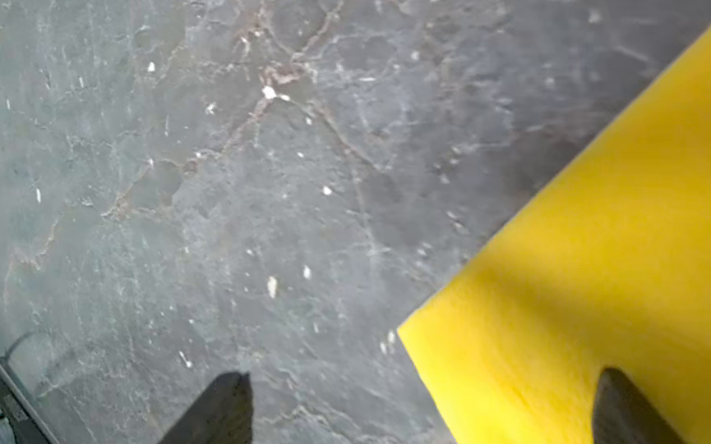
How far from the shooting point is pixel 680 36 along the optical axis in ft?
0.24

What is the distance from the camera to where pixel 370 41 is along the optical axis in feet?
0.39

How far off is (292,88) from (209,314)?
0.309 ft

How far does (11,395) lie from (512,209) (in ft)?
1.58

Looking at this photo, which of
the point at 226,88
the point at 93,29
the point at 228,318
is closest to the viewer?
the point at 226,88

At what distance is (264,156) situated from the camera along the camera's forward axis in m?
0.16

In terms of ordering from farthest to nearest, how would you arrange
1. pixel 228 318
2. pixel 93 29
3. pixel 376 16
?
pixel 93 29, pixel 228 318, pixel 376 16

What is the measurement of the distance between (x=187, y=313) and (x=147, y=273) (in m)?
0.03

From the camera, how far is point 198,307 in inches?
8.44

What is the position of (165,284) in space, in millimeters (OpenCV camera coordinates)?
(-71, 19, 232)

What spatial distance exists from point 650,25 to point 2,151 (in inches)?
15.83

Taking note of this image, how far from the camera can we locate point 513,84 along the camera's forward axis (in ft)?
0.32

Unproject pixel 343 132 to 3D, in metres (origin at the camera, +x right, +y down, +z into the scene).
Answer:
(-0.002, -0.021, 0.134)

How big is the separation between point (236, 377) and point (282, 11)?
0.273 ft

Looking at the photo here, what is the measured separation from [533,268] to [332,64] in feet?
0.21

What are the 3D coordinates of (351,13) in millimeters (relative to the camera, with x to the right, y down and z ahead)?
(-1, -45, 122)

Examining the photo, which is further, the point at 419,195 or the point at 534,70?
the point at 419,195

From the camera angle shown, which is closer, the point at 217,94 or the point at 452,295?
the point at 452,295

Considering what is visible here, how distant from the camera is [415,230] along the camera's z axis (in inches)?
4.91

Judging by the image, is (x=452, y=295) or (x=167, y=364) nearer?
(x=452, y=295)

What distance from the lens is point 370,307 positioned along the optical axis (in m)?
0.14

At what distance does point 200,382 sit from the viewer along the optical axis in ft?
0.74

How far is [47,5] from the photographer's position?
267mm
